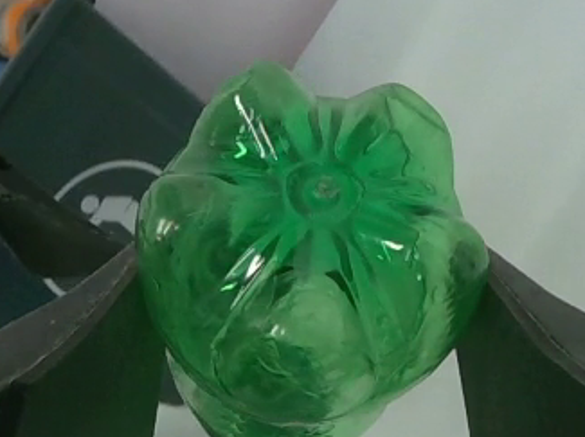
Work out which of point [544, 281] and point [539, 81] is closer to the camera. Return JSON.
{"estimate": "point [544, 281]"}
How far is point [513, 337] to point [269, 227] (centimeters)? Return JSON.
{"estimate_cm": 4}
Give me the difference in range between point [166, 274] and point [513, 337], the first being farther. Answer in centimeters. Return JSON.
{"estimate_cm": 2}
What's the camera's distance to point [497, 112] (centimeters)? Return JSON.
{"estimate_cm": 63}
